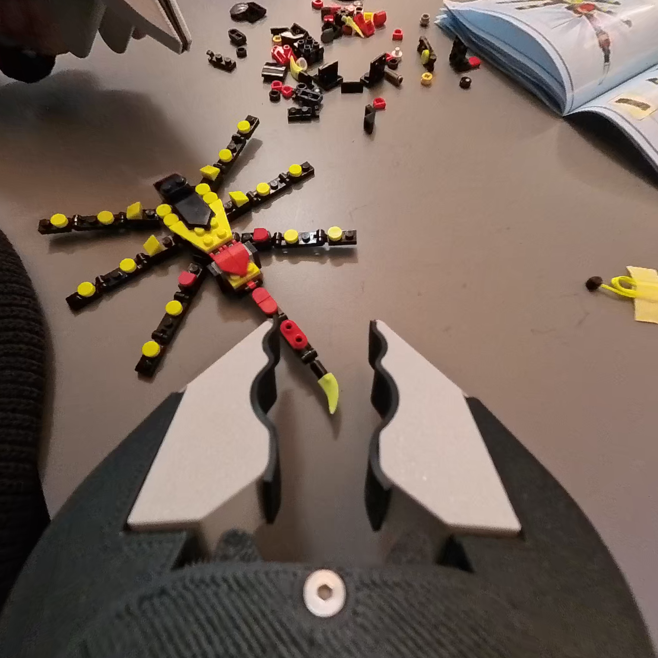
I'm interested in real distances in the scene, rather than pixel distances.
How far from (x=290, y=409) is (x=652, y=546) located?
0.163 m

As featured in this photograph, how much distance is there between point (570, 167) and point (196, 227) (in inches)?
9.22

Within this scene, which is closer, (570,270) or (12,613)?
(12,613)

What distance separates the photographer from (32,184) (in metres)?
0.225

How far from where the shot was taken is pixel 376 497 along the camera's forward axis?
2.91 inches

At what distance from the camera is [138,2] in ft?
0.587

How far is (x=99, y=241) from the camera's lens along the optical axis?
206mm

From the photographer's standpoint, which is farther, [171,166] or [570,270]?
[171,166]

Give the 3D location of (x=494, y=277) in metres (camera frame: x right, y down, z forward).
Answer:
(0.092, -0.028, 0.197)

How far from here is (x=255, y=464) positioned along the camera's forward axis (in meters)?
0.071

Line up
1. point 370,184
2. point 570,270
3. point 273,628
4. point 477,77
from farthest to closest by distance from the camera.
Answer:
point 477,77 > point 370,184 > point 570,270 > point 273,628

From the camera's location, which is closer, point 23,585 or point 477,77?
point 23,585

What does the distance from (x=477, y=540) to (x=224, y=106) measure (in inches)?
11.55

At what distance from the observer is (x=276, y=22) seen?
0.300 metres

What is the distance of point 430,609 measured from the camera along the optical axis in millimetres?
46

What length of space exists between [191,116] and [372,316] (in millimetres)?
195

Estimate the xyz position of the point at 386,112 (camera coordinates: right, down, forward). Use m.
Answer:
(0.040, -0.150, 0.255)

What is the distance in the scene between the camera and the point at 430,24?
0.299 m

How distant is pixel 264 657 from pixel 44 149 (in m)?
0.310

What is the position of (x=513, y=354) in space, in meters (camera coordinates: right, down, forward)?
(0.094, 0.014, 0.177)

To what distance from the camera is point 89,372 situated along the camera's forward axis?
0.172m

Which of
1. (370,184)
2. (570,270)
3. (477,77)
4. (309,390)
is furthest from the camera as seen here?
(477,77)

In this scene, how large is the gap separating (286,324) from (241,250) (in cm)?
4.6
